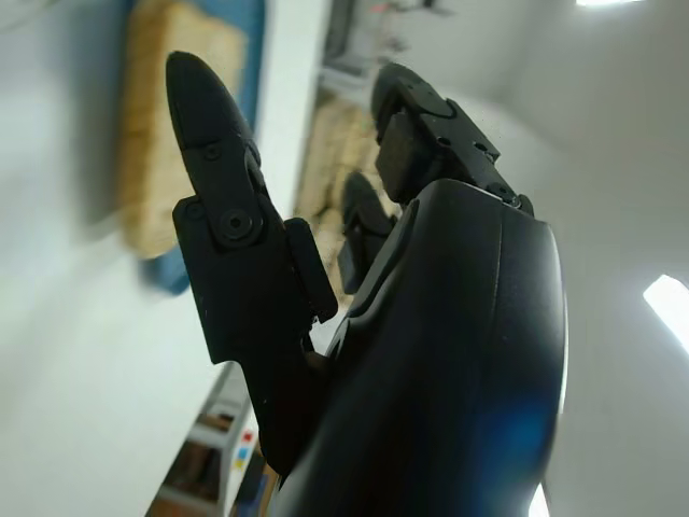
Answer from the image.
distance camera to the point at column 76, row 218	168mm.
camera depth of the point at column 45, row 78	132mm.
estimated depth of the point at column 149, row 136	170mm.
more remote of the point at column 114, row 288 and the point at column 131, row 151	The point at column 114, row 288.
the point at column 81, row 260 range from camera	180mm.
